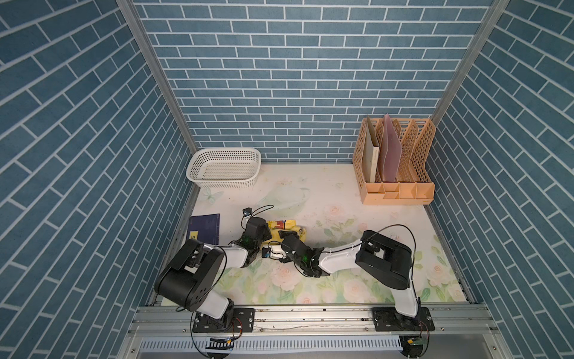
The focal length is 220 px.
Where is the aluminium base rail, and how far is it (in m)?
(269, 320), 0.764 m
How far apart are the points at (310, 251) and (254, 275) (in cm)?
27.8
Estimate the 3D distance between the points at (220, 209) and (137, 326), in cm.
49.8
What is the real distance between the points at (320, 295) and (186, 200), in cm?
79.4
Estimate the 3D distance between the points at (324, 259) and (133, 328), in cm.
69.3
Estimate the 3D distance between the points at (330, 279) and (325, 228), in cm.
21.6
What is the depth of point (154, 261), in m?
0.87
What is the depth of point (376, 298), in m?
0.80
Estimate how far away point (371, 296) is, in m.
0.81
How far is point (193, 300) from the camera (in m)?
0.44
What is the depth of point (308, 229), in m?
0.97
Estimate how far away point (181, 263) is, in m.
0.47
